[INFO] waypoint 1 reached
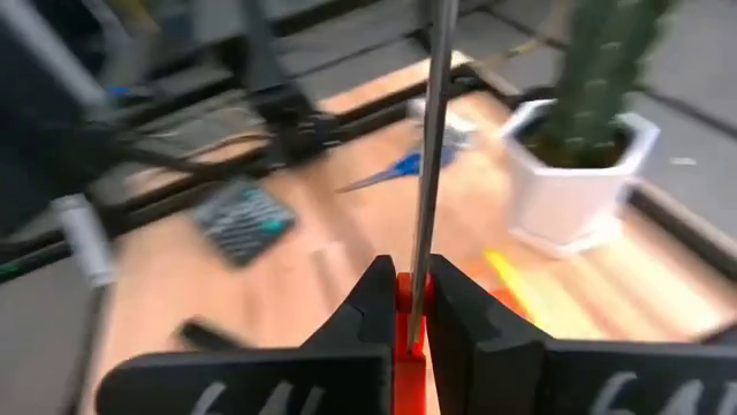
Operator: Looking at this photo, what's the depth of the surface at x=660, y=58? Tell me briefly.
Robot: 83.3 in from the camera.
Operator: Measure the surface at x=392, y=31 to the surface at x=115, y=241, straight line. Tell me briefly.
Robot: About 113.8 in.
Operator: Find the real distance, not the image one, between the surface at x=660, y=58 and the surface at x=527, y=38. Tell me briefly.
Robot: Roughly 30.4 in.
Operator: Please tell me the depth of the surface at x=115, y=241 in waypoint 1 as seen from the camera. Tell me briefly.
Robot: Around 26.1 in.
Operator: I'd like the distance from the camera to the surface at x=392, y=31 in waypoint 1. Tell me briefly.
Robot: Estimated at 120.3 in.
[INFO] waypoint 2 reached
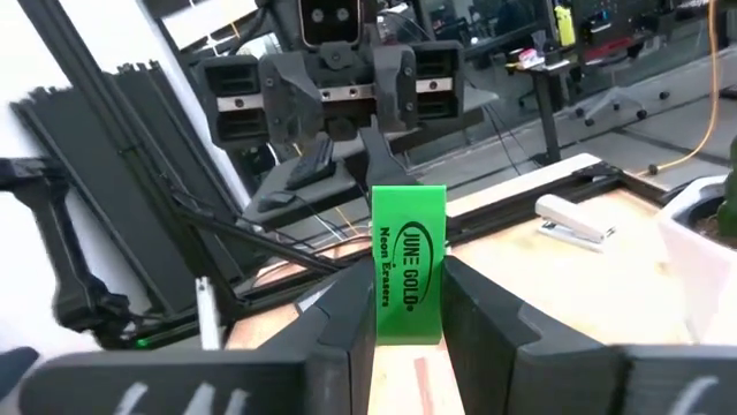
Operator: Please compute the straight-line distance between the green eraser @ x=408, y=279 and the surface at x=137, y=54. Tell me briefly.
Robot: Looks like 149.7 in.
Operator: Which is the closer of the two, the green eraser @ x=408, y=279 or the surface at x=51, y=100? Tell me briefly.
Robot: The green eraser @ x=408, y=279, it seems.
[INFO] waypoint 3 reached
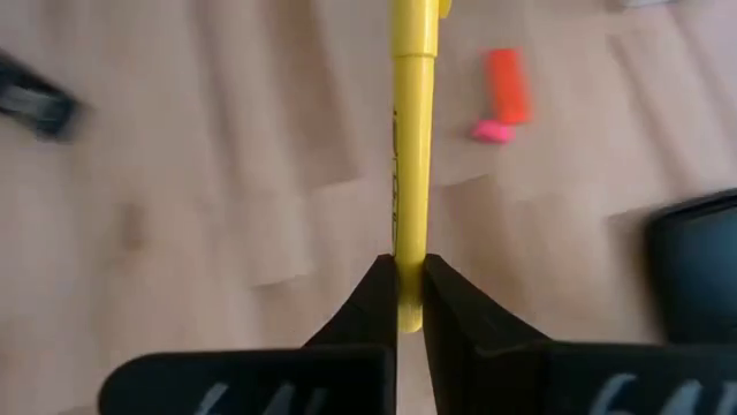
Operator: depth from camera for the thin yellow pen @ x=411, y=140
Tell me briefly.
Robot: 3.6 in from the camera.
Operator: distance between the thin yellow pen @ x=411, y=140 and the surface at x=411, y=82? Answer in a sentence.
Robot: It comes to 0.5 in.
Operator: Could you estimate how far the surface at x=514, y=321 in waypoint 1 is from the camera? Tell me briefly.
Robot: Depth: 2.6 in.
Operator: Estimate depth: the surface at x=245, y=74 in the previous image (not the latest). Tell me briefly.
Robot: Roughly 9.1 in.
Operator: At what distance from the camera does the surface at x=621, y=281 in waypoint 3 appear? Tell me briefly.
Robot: Depth: 8.6 in.
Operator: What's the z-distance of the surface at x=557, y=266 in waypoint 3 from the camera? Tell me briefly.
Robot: 8.7 in from the camera.
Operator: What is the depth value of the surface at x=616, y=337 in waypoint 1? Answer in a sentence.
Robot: It's about 14.8 in away.
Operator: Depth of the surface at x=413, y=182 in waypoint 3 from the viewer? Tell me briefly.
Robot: Around 3.7 in.
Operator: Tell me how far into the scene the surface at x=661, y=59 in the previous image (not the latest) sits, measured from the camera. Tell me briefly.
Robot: 124.5 in or so.
